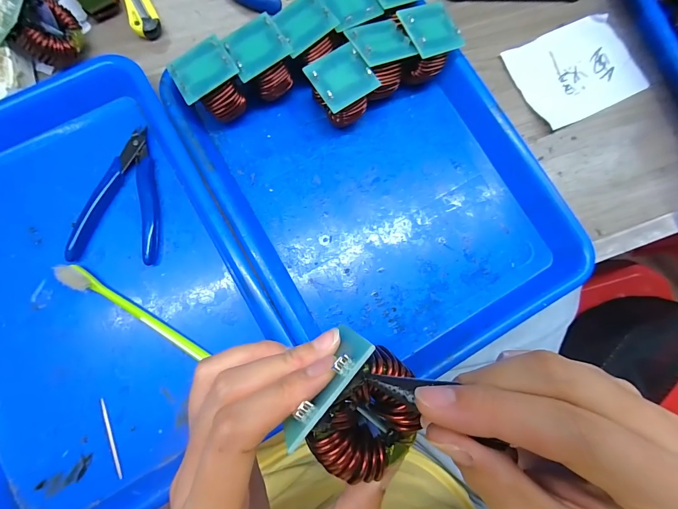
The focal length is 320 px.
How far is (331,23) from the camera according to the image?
0.256m

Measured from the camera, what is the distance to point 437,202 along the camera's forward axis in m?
0.289

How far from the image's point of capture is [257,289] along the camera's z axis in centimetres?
24.2

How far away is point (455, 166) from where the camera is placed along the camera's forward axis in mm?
295

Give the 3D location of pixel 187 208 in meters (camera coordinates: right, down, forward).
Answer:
(-0.131, -0.040, 0.276)

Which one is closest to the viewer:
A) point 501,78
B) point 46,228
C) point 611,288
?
point 46,228

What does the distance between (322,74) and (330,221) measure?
117 mm

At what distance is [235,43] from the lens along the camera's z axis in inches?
9.96

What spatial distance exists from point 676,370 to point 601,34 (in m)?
0.500

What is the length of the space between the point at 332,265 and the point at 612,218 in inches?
10.54

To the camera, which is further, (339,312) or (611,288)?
(611,288)

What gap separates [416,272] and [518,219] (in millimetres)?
107

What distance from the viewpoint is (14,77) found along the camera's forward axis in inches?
10.33

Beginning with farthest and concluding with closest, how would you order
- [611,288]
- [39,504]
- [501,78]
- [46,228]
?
[611,288]
[501,78]
[46,228]
[39,504]

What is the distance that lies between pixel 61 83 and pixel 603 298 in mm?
772

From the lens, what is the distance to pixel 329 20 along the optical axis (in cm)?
25.5

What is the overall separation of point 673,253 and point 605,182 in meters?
1.126

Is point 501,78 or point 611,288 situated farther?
point 611,288

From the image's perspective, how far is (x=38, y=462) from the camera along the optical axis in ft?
0.795

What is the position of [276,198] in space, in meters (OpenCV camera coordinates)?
(-0.055, -0.049, 0.282)

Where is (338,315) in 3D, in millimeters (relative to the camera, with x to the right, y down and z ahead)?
(-1, 52, 268)

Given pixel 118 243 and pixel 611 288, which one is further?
pixel 611 288

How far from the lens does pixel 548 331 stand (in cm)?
37.2
